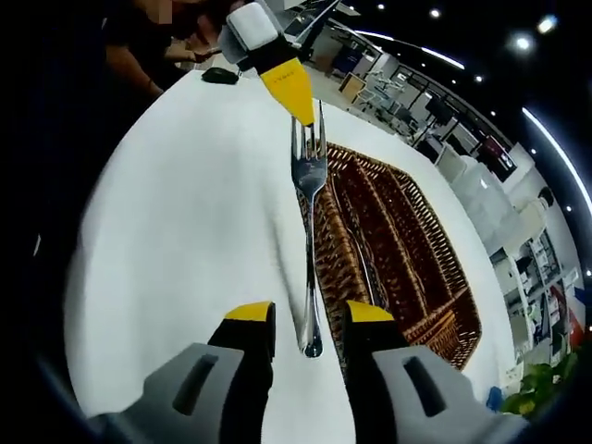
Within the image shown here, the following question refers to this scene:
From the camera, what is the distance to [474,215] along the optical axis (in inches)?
27.97

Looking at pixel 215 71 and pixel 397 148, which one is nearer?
pixel 215 71

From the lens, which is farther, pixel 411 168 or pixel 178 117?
pixel 411 168

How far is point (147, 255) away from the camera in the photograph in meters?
0.121

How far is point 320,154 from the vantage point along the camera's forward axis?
0.133 metres

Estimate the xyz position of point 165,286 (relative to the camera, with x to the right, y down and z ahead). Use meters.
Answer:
(-0.112, 0.055, 0.116)

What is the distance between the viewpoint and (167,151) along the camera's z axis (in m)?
0.191

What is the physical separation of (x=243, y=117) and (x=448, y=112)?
4188 millimetres

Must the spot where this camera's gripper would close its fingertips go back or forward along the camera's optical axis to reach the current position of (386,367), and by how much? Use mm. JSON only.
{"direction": "back", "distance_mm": 80}

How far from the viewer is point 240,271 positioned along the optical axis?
156 millimetres

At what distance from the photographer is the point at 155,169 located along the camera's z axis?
169mm

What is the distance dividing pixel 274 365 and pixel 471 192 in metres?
1.096

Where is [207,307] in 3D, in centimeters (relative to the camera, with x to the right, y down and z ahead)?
(-7.7, 7.1, 12.5)

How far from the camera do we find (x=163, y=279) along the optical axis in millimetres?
118

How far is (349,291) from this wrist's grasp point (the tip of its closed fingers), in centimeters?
3.0

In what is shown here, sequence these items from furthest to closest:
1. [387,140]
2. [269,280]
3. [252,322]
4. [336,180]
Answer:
[387,140] → [336,180] → [269,280] → [252,322]

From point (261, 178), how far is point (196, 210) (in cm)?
9.2

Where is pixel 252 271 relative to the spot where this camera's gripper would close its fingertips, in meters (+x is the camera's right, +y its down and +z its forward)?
(-0.058, -0.007, 0.034)

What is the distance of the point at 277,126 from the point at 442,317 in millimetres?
431

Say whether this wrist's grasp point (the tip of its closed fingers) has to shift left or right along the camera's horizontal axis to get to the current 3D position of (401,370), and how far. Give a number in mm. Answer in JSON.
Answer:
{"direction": "right", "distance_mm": 21}

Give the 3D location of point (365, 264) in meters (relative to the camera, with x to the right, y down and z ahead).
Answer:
(0.069, 0.056, 0.217)

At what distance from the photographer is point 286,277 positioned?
6.77 inches

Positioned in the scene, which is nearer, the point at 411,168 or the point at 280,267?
the point at 280,267

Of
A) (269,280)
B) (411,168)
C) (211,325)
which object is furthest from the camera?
(411,168)

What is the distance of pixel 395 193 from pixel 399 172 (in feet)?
0.231

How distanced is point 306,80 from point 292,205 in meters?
0.150

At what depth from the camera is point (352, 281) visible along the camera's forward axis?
0.476 feet
